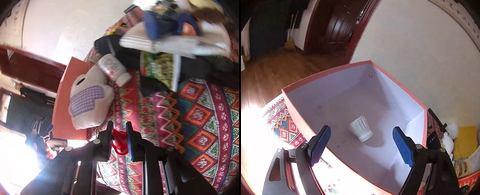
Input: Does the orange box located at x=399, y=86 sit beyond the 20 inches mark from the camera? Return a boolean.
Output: false
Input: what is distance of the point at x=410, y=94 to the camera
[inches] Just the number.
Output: 12.4
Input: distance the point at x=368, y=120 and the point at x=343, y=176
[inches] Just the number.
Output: 7.9
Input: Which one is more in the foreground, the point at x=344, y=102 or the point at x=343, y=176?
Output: point at x=343, y=176
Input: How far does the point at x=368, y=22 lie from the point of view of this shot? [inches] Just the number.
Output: 21.7
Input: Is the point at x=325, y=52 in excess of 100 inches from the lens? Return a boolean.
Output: false
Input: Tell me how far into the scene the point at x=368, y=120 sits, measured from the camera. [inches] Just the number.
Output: 12.3
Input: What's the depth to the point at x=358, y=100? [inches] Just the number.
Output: 14.0
